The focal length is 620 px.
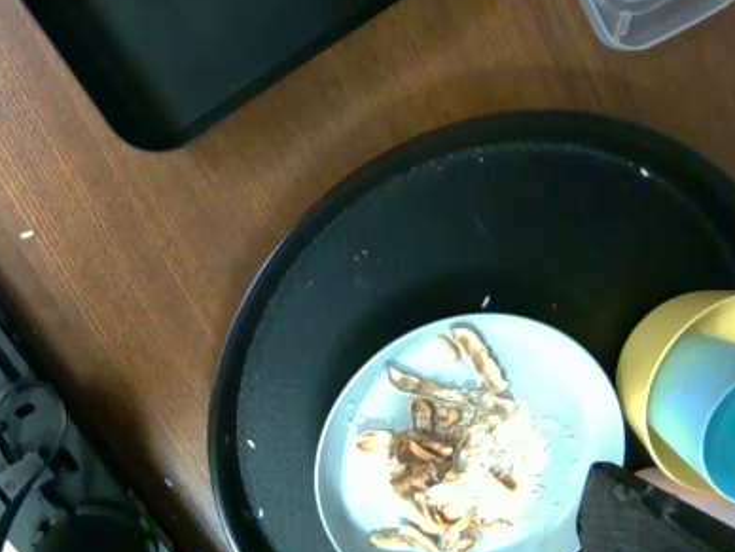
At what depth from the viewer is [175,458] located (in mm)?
351

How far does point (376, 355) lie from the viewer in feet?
1.151

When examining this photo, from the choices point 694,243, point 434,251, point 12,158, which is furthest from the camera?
point 694,243

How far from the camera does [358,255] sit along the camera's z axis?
0.349 m

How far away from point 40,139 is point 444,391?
0.869ft

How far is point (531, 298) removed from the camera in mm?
377

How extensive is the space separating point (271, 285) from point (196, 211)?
0.058 meters

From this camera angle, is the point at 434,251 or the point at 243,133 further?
the point at 434,251

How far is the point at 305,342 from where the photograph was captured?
0.352 metres

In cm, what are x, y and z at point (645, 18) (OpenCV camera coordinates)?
(14.8, -13.9, 35.3)

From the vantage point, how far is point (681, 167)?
370 mm

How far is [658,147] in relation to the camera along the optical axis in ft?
1.190

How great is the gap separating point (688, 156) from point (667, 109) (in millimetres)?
31

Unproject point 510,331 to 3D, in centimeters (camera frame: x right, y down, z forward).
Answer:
(8.2, 3.2, 37.2)

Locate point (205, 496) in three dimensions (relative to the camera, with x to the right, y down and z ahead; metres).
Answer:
(-0.098, 0.133, 0.360)

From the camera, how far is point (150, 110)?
31.1 centimetres

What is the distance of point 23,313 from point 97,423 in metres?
0.076

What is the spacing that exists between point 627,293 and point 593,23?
0.509 feet

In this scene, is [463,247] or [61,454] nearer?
[61,454]

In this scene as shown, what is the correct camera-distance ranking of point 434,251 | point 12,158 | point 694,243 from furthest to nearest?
1. point 694,243
2. point 434,251
3. point 12,158

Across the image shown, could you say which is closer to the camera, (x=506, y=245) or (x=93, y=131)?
(x=93, y=131)

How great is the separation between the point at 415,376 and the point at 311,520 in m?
0.111

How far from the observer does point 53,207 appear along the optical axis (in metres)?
0.310
